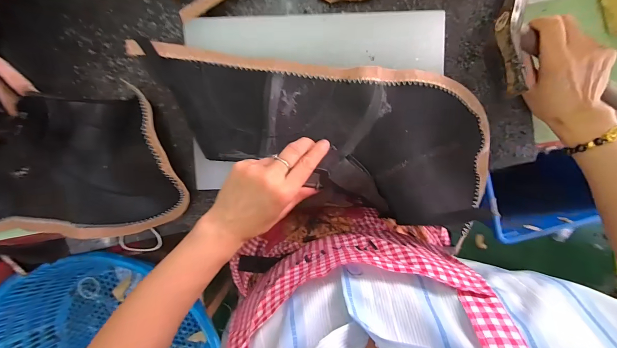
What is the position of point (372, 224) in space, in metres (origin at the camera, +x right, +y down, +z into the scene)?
(0.093, 0.074, 0.420)

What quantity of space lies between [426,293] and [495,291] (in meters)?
0.06

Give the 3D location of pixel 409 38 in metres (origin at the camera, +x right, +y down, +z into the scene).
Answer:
(0.118, -0.158, 0.336)

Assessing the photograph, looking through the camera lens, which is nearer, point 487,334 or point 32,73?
point 487,334

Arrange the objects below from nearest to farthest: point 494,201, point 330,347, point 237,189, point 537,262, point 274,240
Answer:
point 330,347, point 237,189, point 274,240, point 494,201, point 537,262

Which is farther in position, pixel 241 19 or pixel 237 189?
pixel 241 19

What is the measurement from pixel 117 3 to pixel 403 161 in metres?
0.39

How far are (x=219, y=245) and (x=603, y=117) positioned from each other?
0.43 metres

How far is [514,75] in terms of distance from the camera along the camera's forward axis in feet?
0.99

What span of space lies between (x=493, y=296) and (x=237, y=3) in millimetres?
401

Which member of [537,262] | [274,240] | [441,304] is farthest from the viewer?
[537,262]

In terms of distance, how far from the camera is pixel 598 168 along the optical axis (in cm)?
31.8

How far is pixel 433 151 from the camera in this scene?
33.6 centimetres

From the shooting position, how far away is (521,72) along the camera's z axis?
0.30 meters

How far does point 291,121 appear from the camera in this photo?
0.34 m

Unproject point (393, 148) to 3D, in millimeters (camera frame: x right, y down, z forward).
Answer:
(98, -29, 332)

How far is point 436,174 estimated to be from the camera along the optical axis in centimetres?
32.7

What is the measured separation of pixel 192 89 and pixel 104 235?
0.23 m

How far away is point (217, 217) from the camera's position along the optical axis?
29.4 cm

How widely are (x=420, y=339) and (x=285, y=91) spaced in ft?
0.89

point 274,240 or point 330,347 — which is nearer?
point 330,347

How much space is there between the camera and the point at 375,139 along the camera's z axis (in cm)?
33.4

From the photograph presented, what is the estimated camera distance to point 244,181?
285 millimetres
